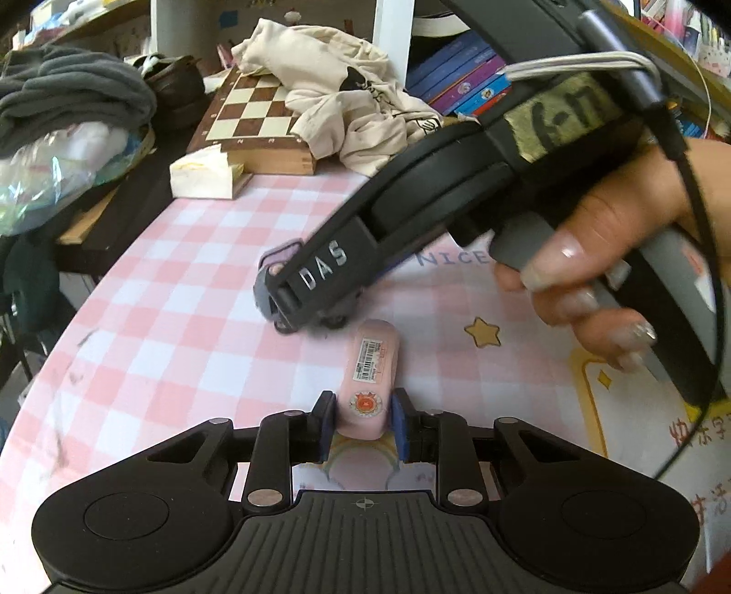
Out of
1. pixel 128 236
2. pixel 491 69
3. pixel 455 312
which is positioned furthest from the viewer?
pixel 491 69

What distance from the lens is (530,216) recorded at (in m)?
0.103

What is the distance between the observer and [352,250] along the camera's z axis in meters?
0.088

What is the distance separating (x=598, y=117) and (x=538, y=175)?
0.077ft

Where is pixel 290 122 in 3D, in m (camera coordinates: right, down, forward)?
(-0.084, -0.212, 0.326)

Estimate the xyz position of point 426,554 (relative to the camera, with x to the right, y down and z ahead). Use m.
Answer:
(0.010, 0.039, 0.045)

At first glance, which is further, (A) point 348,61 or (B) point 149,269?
(A) point 348,61

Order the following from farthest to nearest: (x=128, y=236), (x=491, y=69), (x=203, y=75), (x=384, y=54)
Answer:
(x=203, y=75) → (x=491, y=69) → (x=384, y=54) → (x=128, y=236)

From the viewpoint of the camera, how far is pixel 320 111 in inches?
11.35

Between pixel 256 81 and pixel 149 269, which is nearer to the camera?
pixel 149 269

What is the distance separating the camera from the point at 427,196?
0.073m

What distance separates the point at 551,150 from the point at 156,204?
35.7 cm

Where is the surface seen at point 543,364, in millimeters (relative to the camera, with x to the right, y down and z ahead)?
(118, 32, 204)

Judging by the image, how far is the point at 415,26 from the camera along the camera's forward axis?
1.146 feet

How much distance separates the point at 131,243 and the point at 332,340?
0.231 metres

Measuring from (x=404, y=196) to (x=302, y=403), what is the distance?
0.427 ft

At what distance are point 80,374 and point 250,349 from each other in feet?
0.411

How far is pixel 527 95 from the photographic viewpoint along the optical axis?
0.202 feet

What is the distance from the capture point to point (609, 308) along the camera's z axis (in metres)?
0.098

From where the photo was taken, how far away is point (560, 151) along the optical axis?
0.213ft

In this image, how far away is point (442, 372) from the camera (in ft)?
0.641

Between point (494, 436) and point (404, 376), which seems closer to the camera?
point (494, 436)

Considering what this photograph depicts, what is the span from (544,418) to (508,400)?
1.02 inches
